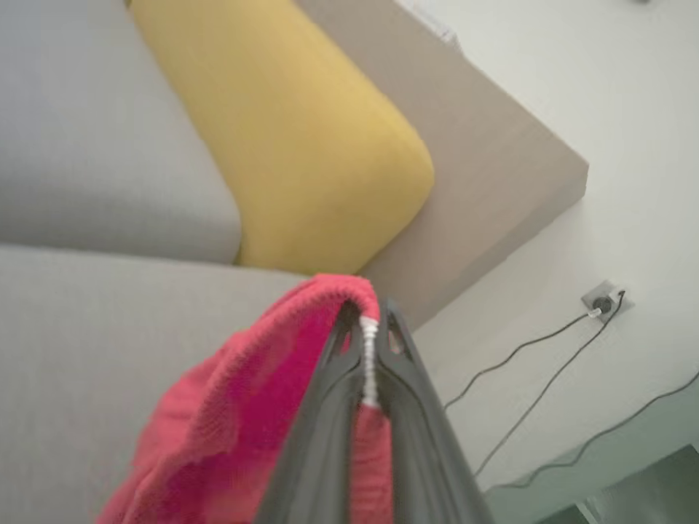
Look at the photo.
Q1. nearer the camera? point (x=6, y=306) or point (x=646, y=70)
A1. point (x=6, y=306)

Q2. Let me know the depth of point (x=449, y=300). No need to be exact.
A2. 105 cm

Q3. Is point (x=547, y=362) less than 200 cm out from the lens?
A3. yep

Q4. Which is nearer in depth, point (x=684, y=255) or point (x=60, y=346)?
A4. point (x=60, y=346)

